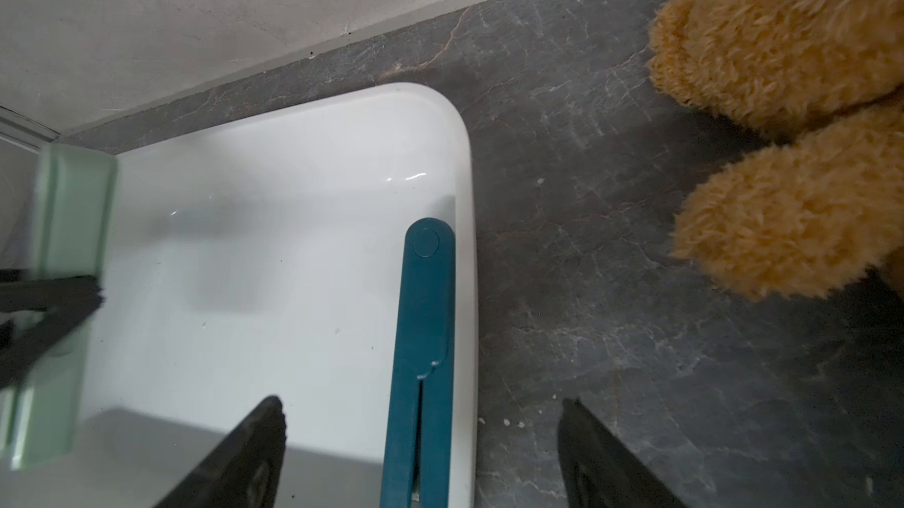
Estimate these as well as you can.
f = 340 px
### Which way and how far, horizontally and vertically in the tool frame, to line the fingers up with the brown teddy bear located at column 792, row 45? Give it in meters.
0.141 m to the right and 0.084 m up

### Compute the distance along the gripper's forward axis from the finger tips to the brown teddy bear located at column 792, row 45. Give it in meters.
0.086 m

